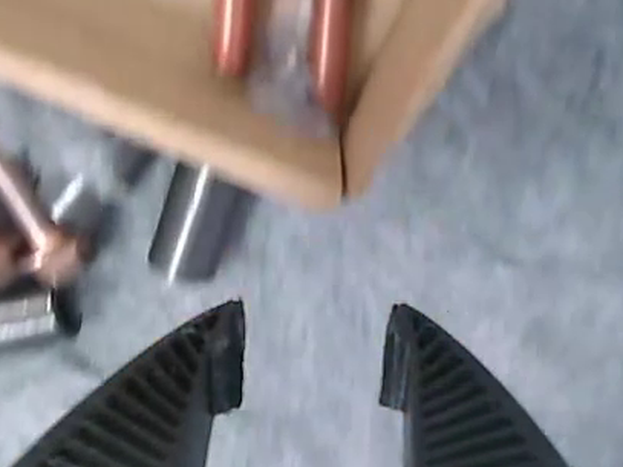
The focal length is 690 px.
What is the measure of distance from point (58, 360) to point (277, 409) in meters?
0.063

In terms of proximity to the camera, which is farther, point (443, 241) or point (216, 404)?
point (443, 241)

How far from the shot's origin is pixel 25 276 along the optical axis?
17.8cm

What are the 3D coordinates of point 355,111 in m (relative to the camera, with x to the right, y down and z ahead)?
(0.010, -0.028, 0.158)

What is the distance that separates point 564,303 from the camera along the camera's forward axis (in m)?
0.188

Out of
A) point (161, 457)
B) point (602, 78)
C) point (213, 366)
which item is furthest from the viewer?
point (602, 78)

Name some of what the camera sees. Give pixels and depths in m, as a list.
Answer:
- cardboard box (430,46): 0.129 m

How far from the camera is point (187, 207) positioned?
0.165m

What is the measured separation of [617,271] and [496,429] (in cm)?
10.2

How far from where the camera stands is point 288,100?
15.1 cm

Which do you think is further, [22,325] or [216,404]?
[22,325]

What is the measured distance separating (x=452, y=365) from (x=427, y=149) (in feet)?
0.234

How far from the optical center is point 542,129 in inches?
6.68

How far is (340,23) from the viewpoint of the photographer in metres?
0.151

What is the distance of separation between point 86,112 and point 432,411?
8.1 cm

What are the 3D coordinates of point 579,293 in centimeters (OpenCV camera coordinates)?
(7.2, 1.6, 18.6)

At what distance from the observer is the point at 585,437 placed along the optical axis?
8.03 inches

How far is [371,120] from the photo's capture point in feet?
0.475
